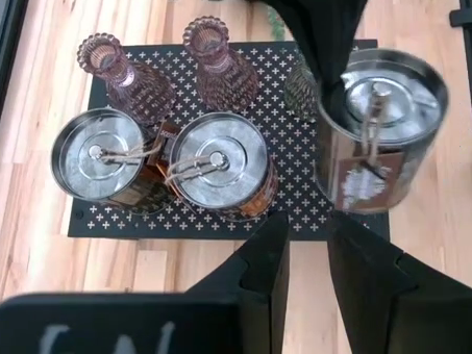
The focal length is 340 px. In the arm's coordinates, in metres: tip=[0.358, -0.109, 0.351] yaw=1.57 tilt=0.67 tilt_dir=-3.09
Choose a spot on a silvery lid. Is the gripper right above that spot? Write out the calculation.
Silvery lid: pixel (101, 131)
Going straight down, the gripper lands at: (300, 270)
Gap right in the image ≈ -0.160 m
Gap up in the image ≈ 0.099 m
Image right, in the arm's axes = (cos(yaw), sin(yaw)) = (cos(1.57), sin(1.57)) = (0.001, 1.000)
Image up, in the arm's axes = (-sin(yaw), cos(yaw)) = (-1.000, 0.001)
Move = gap right × image right + gap up × image up = -0.160 × (0.001, 1.000) + 0.099 × (-1.000, 0.001) = (-0.099, -0.160) m
Goal = tip + move = (0.358, -0.109) + (-0.099, -0.160) = (0.259, -0.269) m
Distance to move = √((-0.099)² + (-0.160)²) = 0.188 m
Lined up (within 0.02 m)? 0.188 ≥ 0.02, so no
